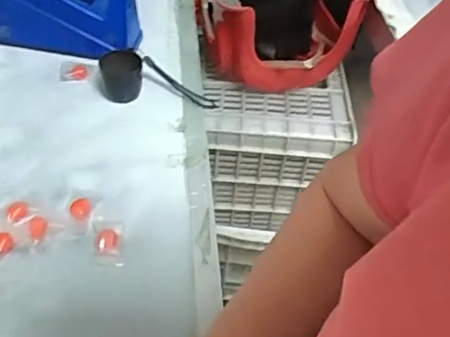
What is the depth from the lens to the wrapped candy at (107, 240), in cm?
47.9
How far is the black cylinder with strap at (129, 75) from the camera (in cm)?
64.9
